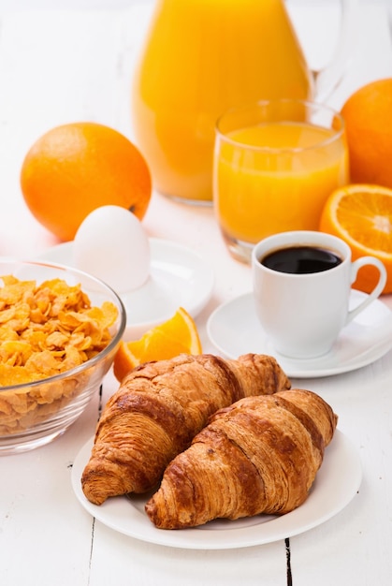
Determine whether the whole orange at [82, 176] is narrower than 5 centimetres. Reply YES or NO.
NO
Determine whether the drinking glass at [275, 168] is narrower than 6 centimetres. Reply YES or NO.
NO
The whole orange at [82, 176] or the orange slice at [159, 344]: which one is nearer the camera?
orange slice
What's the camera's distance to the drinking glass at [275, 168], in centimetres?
98.4
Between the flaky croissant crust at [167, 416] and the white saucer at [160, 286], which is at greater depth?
white saucer
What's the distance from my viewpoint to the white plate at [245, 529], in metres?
0.738
